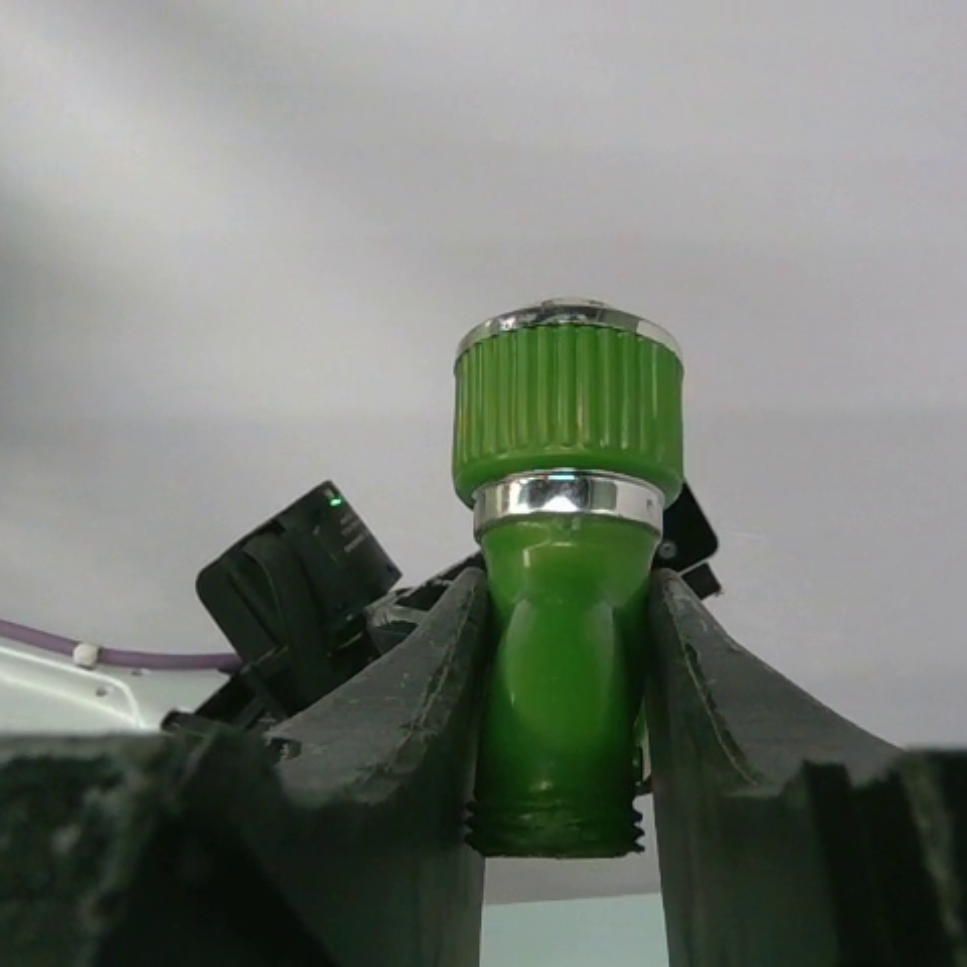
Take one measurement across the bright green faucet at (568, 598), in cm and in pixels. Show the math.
Actual size ~ 7.6 cm
Edges: (568, 301), (568, 855)
Size in the image = 855 - 301 = 554 px
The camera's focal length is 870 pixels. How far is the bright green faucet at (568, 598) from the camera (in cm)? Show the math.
Distance from the camera = focal length * actual size / size in the image = 870 * 7.6 / 554 = 11.9 cm
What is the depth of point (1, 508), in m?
0.68
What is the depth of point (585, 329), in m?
0.13
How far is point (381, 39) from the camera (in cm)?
61.7
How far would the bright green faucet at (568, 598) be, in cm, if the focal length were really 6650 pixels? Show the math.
Distance from the camera = focal length * actual size / size in the image = 6650 * 7.6 / 554 = 91.2 cm
